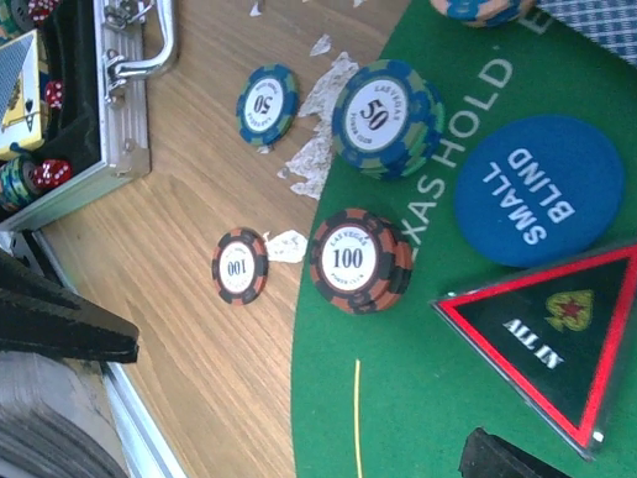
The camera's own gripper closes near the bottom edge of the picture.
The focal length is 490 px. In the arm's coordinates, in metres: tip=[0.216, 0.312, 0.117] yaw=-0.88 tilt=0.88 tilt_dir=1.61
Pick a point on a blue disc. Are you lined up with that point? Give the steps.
Blue disc: pixel (538, 188)
Spot straight below the gripper: (468, 394)
Gap right in the image: about 0.025 m
Gap up in the image: about 0.068 m
Image right, in the arm's axes = (cos(yaw), sin(yaw)) = (cos(-0.88), sin(-0.88)) = (0.637, -0.771)
Image up, in the arm's axes = (-sin(yaw), cos(yaw)) = (0.771, 0.637)
Move = gap right * image right + gap up * image up = 0.025 * (0.637, -0.771) + 0.068 * (0.771, 0.637) = (0.068, 0.024) m
Goal = tip + move = (0.216, 0.312) + (0.068, 0.024) = (0.284, 0.336) m
Length of the move = sqrt(0.068^2 + 0.024^2) = 0.072 m
Lined up (within 0.02 m)? 0.072 >= 0.02, so no
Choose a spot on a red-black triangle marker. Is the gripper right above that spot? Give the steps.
Red-black triangle marker: pixel (547, 326)
Spot straight below the gripper: (468, 394)
Gap right in the image: about 0.028 m
Gap up in the image: about 0.025 m
Image right, in the arm's axes = (cos(yaw), sin(yaw)) = (cos(-0.88), sin(-0.88)) = (0.637, -0.771)
Image up, in the arm's axes = (-sin(yaw), cos(yaw)) = (0.771, 0.637)
Move = gap right * image right + gap up * image up = 0.028 * (0.637, -0.771) + 0.025 * (0.771, 0.637) = (0.037, -0.006) m
Goal = tip + move = (0.216, 0.312) + (0.037, -0.006) = (0.253, 0.306) m
Length of the move = sqrt(0.037^2 + (-0.006)^2) = 0.037 m
Lined up (within 0.02 m)? 0.037 >= 0.02, so no
